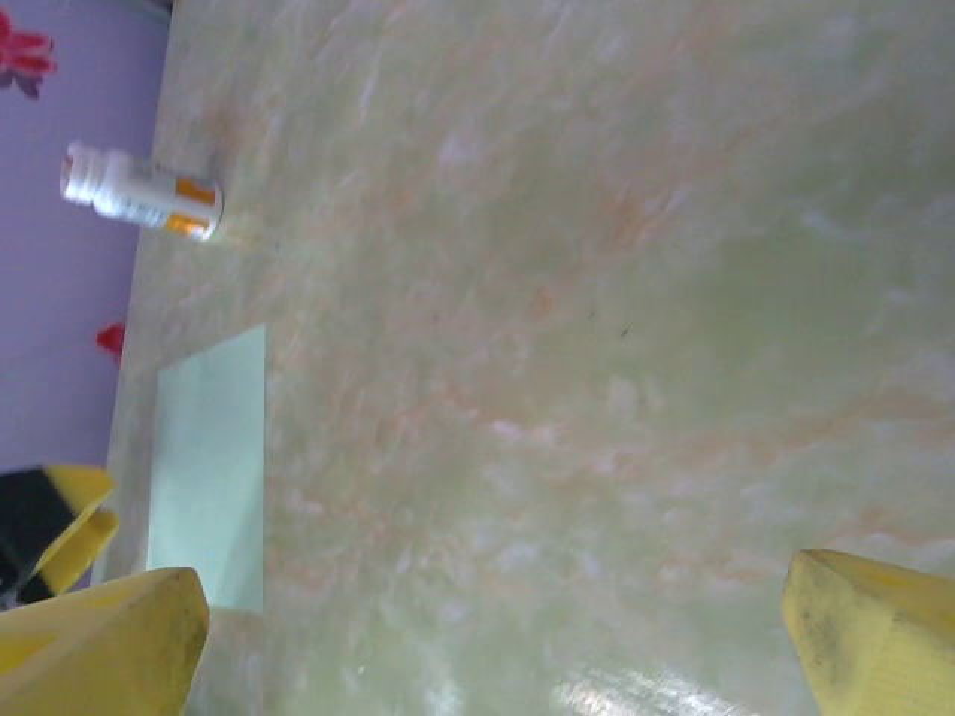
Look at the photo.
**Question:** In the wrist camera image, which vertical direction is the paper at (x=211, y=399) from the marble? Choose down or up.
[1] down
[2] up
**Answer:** [1] down

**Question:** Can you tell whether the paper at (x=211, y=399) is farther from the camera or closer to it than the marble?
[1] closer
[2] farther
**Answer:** [2] farther

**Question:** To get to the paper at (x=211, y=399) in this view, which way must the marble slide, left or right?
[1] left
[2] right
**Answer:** [1] left

